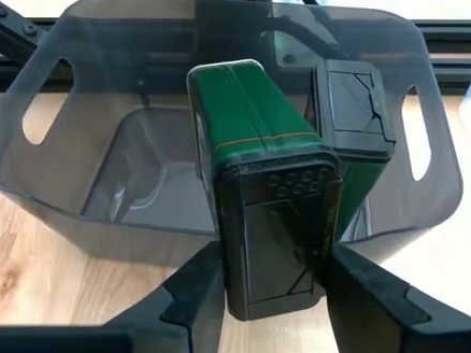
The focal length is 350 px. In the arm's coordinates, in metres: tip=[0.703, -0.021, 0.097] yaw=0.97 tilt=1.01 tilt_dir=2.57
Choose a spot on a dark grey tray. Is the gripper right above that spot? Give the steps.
Dark grey tray: at (37, 205)
Where the gripper would land: (275, 255)
Error right in the image ≈ -0.096 m
Error up in the image ≈ 0.032 m
Image right, in the arm's axes = (cos(yaw), sin(yaw)) = (cos(0.97), sin(0.97)) = (0.565, 0.825)
Image up, in the arm's axes = (-sin(yaw), cos(yaw)) = (-0.825, 0.565)
Move = error right × image right + error up × image up = -0.096 × (0.565, 0.825) + 0.032 × (-0.825, 0.565) = (-0.081, -0.061) m
New position = tip + move = (0.703, -0.021) + (-0.081, -0.061) = (0.622, -0.082) m
Distance to move = √((-0.081)² + (-0.061)²) = 0.101 m
Lined up (within 0.02 m)? 0.101 ≥ 0.02, so no
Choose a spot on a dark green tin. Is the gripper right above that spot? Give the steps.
Dark green tin: at (256, 129)
Where the gripper would land: (275, 255)
Error right in the image ≈ -0.005 m
Error up in the image ≈ 0.012 m
Image right, in the arm's axes = (cos(yaw), sin(yaw)) = (cos(0.97), sin(0.97)) = (0.565, 0.825)
Image up, in the arm's axes = (-sin(yaw), cos(yaw)) = (-0.825, 0.565)
Move = error right × image right + error up × image up = -0.005 × (0.565, 0.825) + 0.012 × (-0.825, 0.565) = (-0.013, 0.003) m
New position = tip + move = (0.703, -0.021) + (-0.013, 0.003) = (0.690, -0.018) m
Distance to move = √((-0.013)² + 0.003²) = 0.013 m
Lined up (within 0.02 m)? 0.013 < 0.02, so yes
